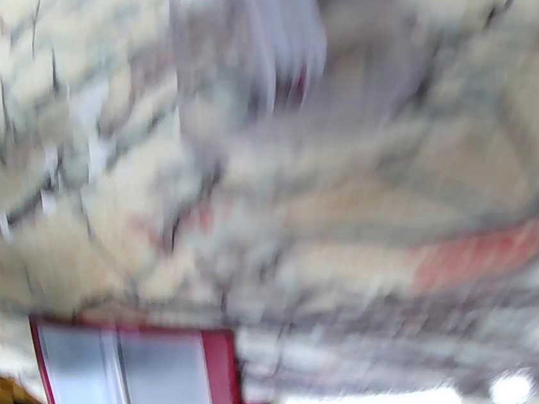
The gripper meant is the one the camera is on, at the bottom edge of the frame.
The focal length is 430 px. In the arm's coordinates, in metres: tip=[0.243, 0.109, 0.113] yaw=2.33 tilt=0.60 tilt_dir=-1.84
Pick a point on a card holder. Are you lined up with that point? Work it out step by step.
Card holder: pixel (135, 389)
Going straight down, the gripper lands at: (347, 300)
Offset right in the image: about -0.119 m
Offset up in the image: about -0.064 m
Image right, in the arm's axes = (cos(yaw), sin(yaw)) = (cos(2.33), sin(2.33)) = (-0.688, 0.725)
Image up, in the arm's axes = (-sin(yaw), cos(yaw)) = (-0.725, -0.688)
Move = offset right * image right + offset up * image up = -0.119 * (-0.688, 0.725) + (-0.064) * (-0.725, -0.688) = (0.128, -0.042) m
Target = tip + move = (0.243, 0.109) + (0.128, -0.042) = (0.371, 0.067) m
Distance to move = sqrt(0.128^2 + (-0.042)^2) = 0.135 m
Lined up (within 0.02 m)? 0.135 >= 0.02, so no
